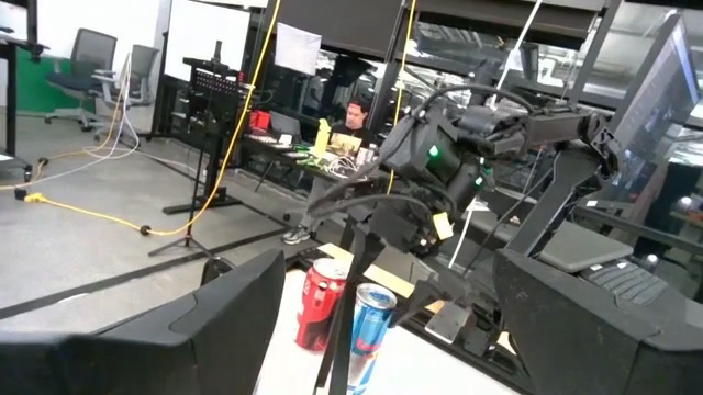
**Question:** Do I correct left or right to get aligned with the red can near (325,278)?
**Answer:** left

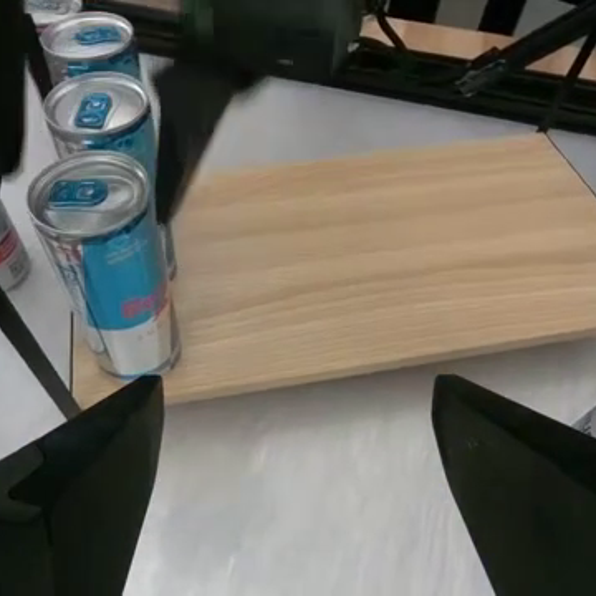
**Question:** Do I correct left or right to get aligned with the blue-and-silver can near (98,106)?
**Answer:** left

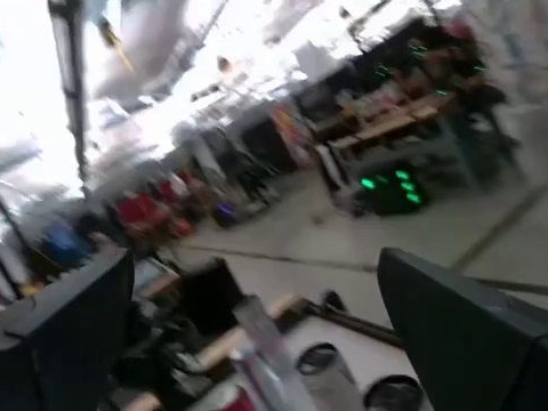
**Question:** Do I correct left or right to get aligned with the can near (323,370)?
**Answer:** right

